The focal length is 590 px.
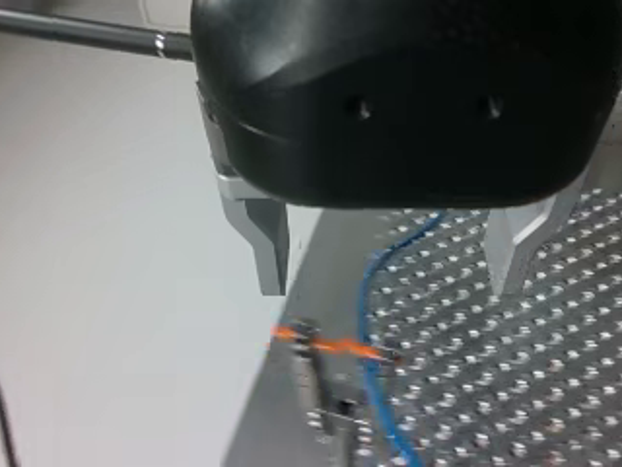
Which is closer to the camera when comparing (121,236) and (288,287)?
(288,287)

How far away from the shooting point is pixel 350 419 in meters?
0.21

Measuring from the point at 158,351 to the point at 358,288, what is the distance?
32.23 inches

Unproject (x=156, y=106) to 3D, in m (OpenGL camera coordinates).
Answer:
(-0.442, 0.365, -1.744)

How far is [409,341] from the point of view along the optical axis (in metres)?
0.37

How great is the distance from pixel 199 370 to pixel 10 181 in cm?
77.5

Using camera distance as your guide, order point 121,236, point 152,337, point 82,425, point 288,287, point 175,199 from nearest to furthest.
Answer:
point 288,287 → point 82,425 → point 152,337 → point 121,236 → point 175,199

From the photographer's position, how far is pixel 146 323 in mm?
1181

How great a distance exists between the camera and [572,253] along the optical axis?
41.1cm

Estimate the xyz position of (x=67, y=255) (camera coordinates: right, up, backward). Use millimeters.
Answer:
(-527, -49, -1318)

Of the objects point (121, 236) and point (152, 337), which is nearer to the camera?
point (152, 337)

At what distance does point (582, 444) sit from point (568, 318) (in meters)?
0.09

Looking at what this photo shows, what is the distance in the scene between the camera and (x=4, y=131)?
1.66 meters

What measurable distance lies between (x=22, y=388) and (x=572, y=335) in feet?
3.37

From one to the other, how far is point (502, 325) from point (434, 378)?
0.198 feet

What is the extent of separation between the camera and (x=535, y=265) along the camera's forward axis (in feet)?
1.32

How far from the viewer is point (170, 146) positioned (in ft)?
5.25

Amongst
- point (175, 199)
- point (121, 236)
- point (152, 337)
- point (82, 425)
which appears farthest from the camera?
point (175, 199)

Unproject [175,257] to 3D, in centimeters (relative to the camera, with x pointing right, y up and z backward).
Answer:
(-29.4, -5.4, -131.0)

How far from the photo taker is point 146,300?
4.016 ft

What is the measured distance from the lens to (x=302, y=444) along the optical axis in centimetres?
32.4

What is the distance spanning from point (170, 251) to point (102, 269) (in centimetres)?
14.3
